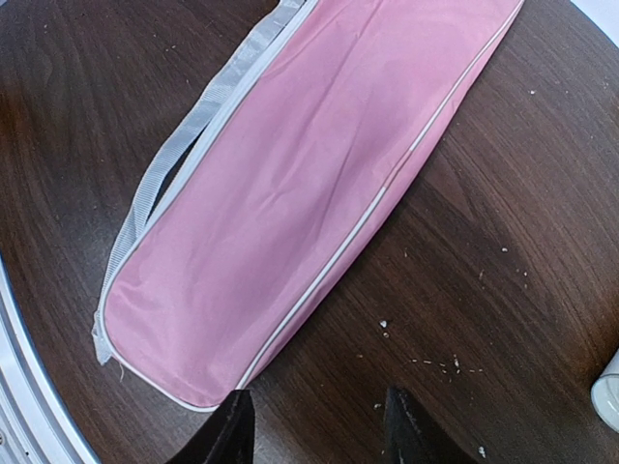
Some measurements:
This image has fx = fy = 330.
- Is the spot at x=245, y=288 further away from the camera than the spot at x=451, y=112?
- no
- Depth check: which is nearer the camera, the spot at x=115, y=115 or the spot at x=408, y=383?
- the spot at x=408, y=383
- Give an estimate of the distance between the spot at x=451, y=112 and the spot at x=518, y=344.
- approximately 156 mm
